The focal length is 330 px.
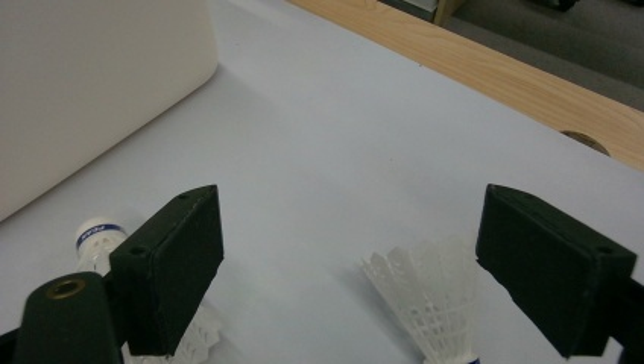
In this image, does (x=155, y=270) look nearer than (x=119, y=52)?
Yes

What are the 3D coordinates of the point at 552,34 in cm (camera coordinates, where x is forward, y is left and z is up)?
(133.5, -94.0, 60.2)

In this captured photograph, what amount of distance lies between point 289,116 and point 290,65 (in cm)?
6.2

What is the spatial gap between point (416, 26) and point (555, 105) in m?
0.163

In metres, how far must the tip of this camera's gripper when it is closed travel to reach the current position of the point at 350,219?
0.106

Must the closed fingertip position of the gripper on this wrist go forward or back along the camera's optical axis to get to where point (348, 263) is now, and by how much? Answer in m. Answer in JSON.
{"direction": "forward", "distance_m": 0.088}

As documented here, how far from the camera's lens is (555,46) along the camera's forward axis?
1296mm

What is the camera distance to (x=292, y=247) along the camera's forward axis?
0.205 meters

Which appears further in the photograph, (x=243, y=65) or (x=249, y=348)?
(x=243, y=65)

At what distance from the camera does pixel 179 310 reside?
0.069 metres

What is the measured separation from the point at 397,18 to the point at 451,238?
27.5 centimetres

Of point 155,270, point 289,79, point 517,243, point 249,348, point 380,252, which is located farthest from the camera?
point 289,79

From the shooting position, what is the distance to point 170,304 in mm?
66

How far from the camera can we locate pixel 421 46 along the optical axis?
1.133 feet

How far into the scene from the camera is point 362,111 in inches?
10.54

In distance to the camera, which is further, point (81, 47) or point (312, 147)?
point (312, 147)

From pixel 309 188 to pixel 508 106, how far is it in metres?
0.180

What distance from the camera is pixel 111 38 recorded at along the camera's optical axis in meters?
0.195

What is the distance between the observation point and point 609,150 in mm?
270

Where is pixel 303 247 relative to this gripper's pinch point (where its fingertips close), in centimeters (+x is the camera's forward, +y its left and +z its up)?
(9.3, 2.0, -3.5)

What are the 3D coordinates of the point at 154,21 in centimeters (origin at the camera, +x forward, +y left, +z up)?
(21.0, 10.7, 10.3)

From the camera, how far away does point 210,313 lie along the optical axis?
0.185m

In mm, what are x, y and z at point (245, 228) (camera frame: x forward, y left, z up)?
(213, 49, -30)

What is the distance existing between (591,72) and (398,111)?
137.8 centimetres

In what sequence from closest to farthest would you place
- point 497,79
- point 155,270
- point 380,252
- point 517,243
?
point 155,270, point 517,243, point 380,252, point 497,79

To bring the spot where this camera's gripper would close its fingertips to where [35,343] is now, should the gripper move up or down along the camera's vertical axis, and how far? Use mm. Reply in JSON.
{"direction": "down", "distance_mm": 17}

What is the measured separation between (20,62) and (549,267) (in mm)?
238
